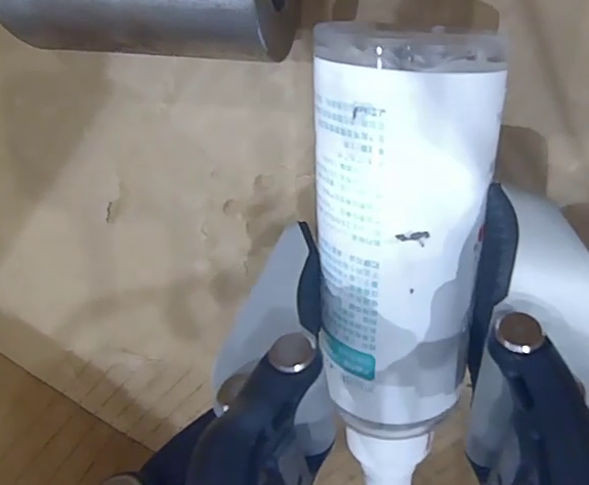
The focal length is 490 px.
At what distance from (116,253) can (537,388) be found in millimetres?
128

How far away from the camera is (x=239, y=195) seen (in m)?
0.14

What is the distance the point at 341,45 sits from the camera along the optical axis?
0.281 ft

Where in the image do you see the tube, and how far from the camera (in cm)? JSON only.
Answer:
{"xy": [394, 144], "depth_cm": 8.5}

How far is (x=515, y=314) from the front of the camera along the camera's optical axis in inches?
3.29

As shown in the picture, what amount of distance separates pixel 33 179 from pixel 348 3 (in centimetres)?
10.2

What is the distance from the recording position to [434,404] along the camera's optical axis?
0.11 m

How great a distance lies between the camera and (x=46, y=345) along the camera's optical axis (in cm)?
18.7

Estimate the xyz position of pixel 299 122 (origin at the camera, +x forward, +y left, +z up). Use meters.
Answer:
(0.130, -0.001, 0.029)

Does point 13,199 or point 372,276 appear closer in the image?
point 372,276

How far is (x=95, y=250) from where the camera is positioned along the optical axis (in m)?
0.16

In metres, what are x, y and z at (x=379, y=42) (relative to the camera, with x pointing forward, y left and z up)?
(0.082, -0.014, 0.033)

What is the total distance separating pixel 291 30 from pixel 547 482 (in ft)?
0.33

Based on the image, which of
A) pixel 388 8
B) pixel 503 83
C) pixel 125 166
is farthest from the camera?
pixel 125 166

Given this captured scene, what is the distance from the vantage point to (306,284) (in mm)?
110

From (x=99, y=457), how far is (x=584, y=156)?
0.18 m

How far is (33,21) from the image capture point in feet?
0.33

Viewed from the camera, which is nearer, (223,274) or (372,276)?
(372,276)
